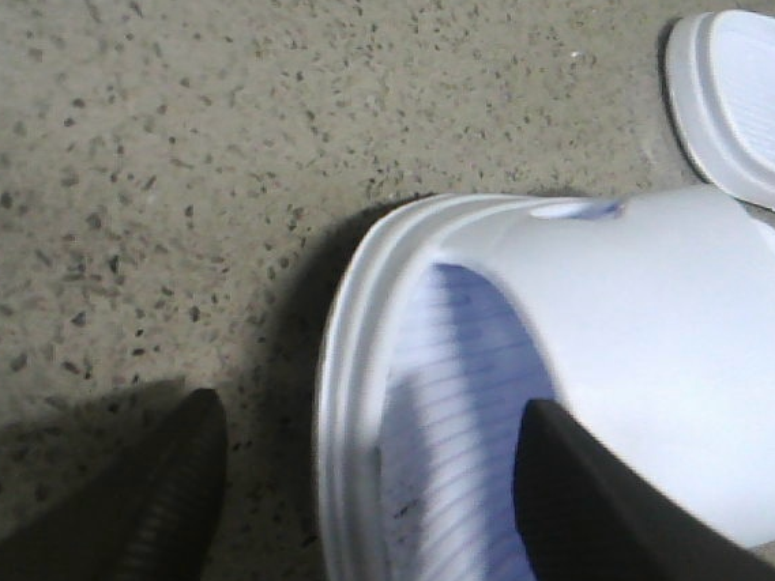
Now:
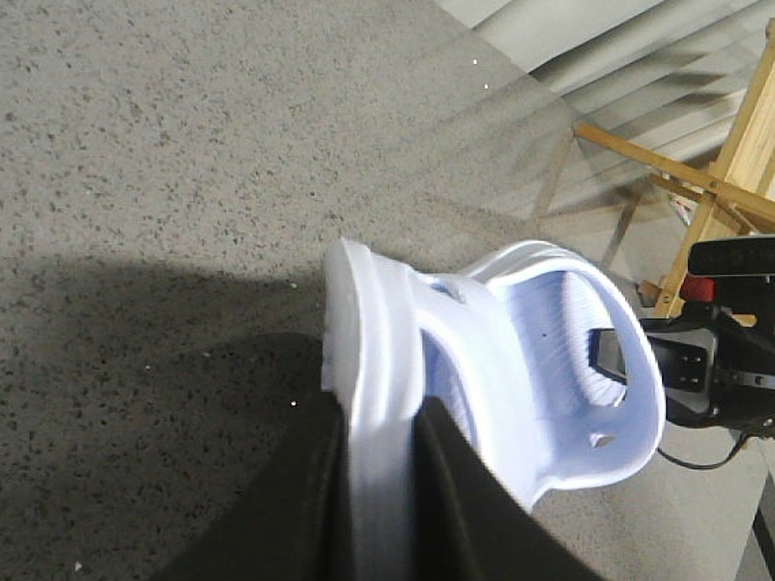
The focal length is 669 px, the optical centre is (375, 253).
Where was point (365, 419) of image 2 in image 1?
moved
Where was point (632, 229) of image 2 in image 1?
out of view
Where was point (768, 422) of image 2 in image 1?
out of view
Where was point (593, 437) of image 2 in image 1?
out of view
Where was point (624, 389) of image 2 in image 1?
out of view
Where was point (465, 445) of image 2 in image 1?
on the gripper
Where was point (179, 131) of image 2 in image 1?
out of view
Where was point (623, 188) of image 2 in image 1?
out of view
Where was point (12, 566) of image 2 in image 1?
[356, 141]
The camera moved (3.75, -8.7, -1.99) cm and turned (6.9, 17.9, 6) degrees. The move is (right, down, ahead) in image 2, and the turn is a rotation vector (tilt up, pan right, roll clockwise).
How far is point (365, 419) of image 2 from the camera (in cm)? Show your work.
Same point in image 1: it moved, so can't triangulate
Estimated depth ≈ 10.2 cm
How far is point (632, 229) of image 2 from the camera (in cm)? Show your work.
Same point in image 1: out of view, so can't triangulate
Estimated depth ≈ 105.6 cm
